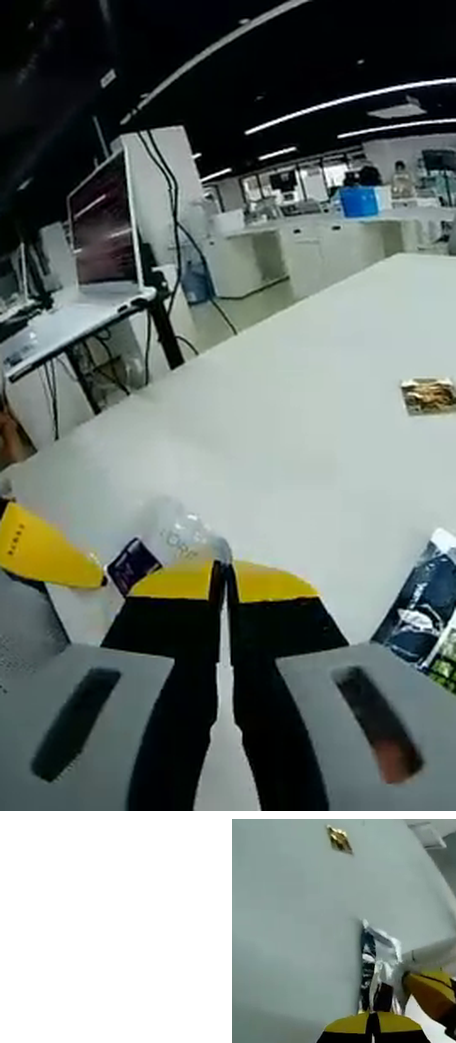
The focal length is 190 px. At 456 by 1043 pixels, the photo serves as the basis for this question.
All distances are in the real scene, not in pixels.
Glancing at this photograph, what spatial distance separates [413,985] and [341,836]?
0.34 meters

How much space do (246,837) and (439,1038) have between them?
574 millimetres

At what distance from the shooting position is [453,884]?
2470 millimetres

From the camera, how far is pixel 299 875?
25.1cm

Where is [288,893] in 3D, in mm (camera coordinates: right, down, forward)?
(-71, -47, 228)

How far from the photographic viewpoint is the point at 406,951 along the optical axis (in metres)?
0.39

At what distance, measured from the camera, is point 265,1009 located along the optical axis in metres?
0.16

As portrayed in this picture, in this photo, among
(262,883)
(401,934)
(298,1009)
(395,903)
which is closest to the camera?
(298,1009)

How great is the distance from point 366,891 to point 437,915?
0.47 m

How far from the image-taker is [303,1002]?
191mm

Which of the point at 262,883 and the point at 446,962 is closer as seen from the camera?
the point at 262,883

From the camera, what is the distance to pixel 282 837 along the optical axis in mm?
250

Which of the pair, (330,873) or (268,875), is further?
(330,873)

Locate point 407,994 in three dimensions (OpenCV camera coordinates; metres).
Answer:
(0.057, 0.058, 0.157)

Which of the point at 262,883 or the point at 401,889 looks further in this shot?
the point at 401,889

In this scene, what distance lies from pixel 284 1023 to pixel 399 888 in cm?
44.0

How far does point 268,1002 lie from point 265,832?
0.22m

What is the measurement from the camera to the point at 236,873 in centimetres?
18.1

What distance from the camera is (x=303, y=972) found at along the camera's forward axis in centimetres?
20.4

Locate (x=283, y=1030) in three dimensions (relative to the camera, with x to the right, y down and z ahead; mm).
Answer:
(-63, 98, 162)

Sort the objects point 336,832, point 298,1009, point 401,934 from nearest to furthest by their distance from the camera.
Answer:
point 298,1009 < point 336,832 < point 401,934

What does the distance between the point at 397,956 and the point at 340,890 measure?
0.17 metres

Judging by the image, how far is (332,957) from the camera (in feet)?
0.80
